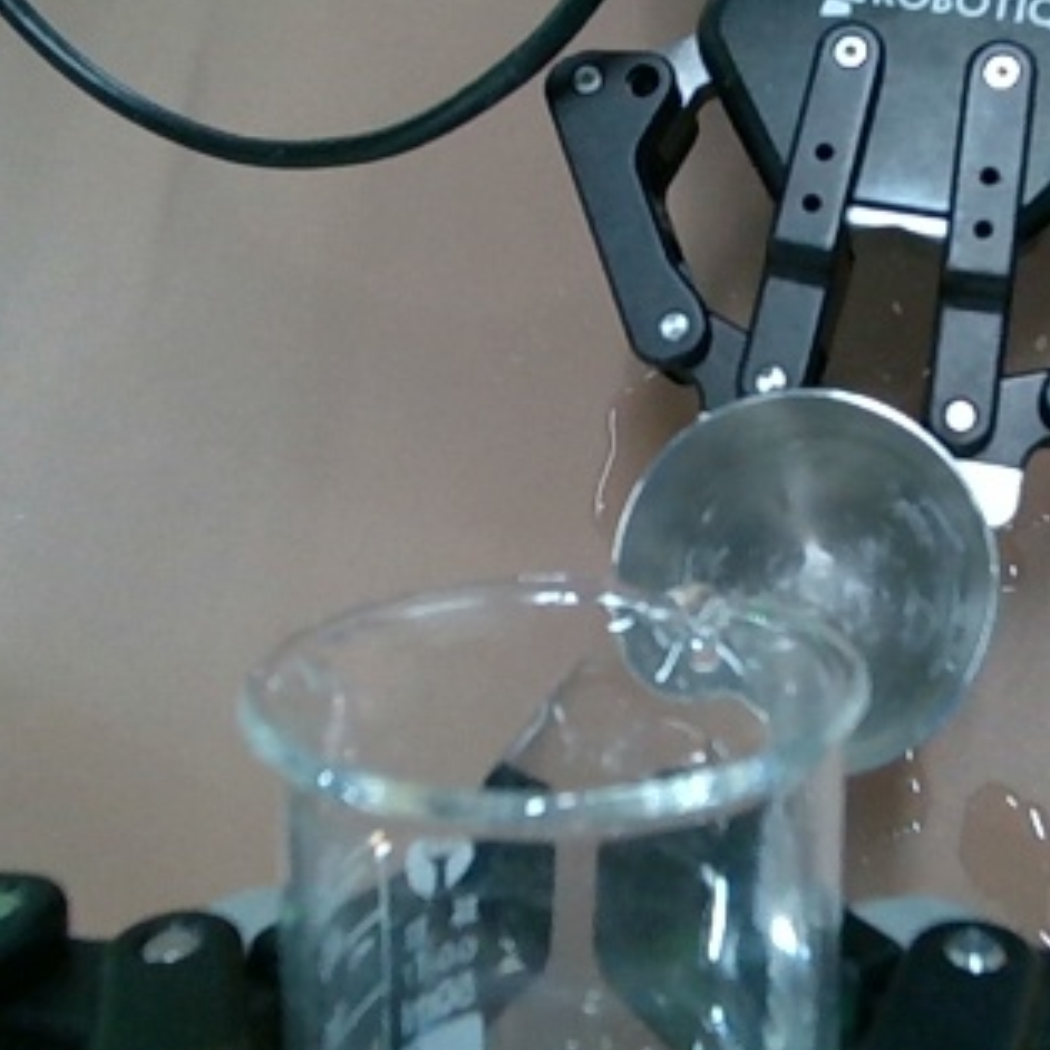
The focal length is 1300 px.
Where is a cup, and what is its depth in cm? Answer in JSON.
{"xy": [563, 921], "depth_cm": 10.5}
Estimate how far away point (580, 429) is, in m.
0.327
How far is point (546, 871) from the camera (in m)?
0.104
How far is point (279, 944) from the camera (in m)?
0.110
